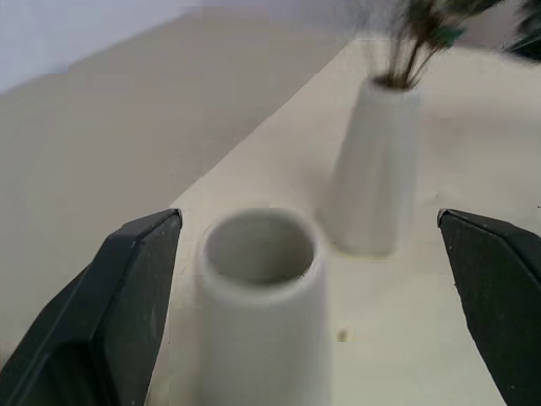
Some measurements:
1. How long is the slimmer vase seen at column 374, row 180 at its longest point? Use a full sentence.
Judging from the image, the slimmer vase seen at column 374, row 180 is about 14.3 cm long.
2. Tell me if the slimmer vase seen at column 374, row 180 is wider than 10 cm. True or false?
false
